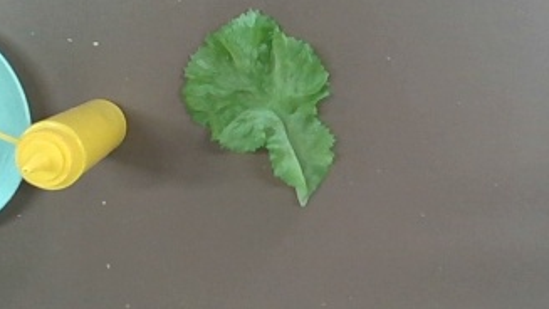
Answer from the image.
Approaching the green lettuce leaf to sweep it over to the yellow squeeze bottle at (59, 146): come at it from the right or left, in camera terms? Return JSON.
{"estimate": "right"}
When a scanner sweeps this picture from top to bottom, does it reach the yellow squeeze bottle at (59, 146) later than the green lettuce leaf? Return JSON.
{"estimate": "yes"}
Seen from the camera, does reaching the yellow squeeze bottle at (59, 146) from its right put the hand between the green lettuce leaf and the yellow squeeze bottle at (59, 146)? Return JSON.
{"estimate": "yes"}
